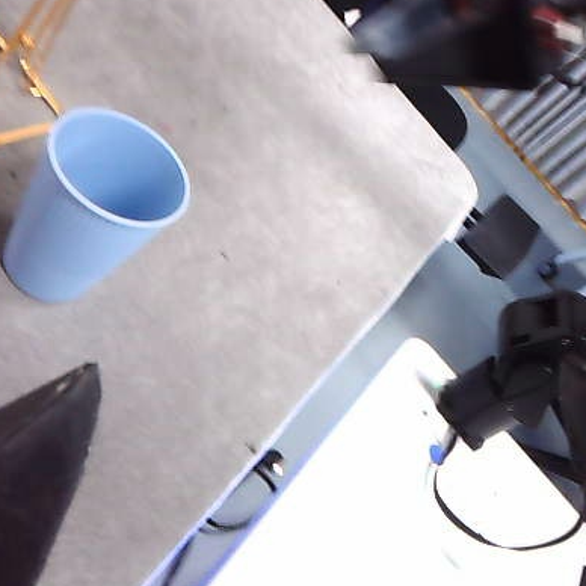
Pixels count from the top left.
Would the hand remain short of the pale blue cup at column 111, row 183 following a 200 mm forward move along its axis?
Options: No | Yes
Yes

